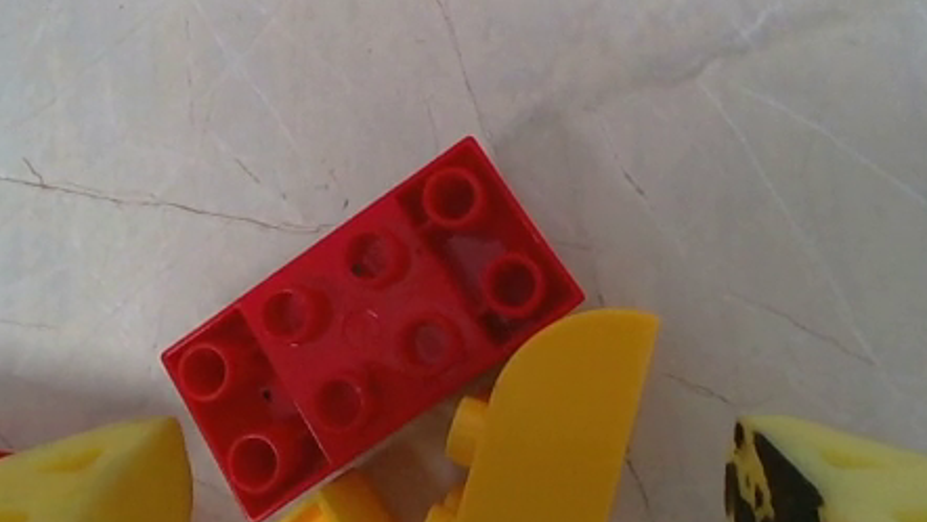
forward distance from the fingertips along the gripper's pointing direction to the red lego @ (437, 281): 0.038 m
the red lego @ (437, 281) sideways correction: left: 0.003 m
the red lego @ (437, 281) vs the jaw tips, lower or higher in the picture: higher
